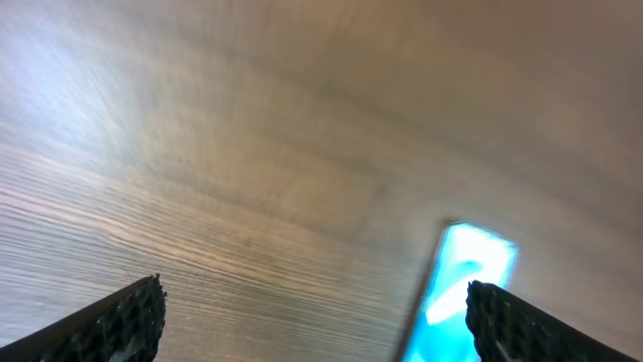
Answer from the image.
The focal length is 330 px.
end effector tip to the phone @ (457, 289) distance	23 cm
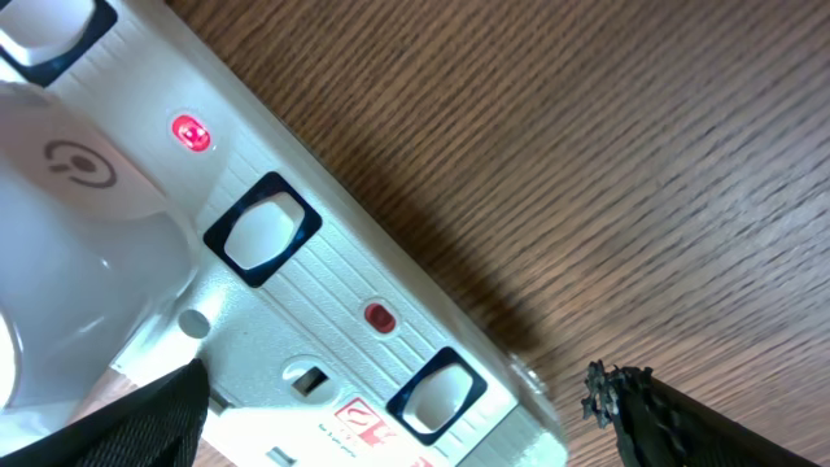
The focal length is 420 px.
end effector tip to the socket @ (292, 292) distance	3 cm
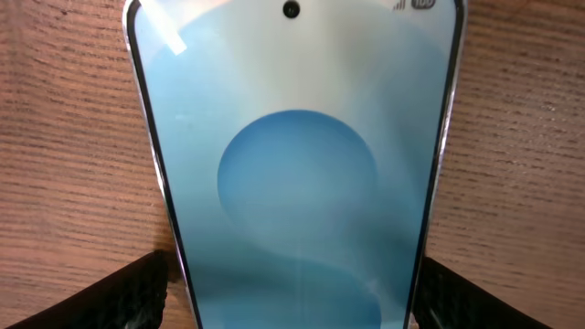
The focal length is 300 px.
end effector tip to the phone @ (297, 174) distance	4 cm
